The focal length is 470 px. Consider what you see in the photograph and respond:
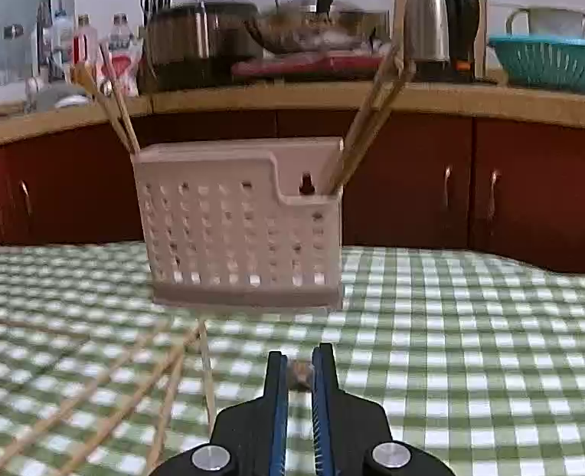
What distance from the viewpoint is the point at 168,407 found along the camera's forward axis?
0.297 meters

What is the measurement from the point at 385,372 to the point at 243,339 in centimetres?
12.3

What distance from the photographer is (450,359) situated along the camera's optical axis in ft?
1.119

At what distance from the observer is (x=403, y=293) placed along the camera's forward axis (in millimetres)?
450

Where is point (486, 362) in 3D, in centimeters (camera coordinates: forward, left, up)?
(33.2, -14.9, -9.5)

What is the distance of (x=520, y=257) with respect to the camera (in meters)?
0.663

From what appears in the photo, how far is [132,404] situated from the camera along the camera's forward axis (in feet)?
0.980

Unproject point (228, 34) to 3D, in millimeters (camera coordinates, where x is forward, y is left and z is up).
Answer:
(1124, 165, 521)

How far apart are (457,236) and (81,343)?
568mm

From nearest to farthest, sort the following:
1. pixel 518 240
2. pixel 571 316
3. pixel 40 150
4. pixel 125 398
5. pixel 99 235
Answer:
pixel 125 398
pixel 571 316
pixel 518 240
pixel 40 150
pixel 99 235

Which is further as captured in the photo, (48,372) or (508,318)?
(508,318)

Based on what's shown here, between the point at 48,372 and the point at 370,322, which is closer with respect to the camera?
the point at 48,372

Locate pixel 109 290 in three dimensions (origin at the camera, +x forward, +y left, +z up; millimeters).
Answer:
(489, 201, -56)

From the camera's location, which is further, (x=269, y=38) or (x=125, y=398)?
(x=269, y=38)

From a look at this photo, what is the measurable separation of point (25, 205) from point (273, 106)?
0.519 m

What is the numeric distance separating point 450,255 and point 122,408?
0.409m

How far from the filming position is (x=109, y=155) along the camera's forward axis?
3.202 ft

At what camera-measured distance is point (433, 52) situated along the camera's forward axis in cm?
83.9

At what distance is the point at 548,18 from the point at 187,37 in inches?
33.54

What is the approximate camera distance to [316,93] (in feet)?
2.550

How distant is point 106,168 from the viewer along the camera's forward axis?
0.972 m

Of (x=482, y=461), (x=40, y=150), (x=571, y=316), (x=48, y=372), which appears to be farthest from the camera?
(x=40, y=150)

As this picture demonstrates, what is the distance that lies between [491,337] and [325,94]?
0.529 m
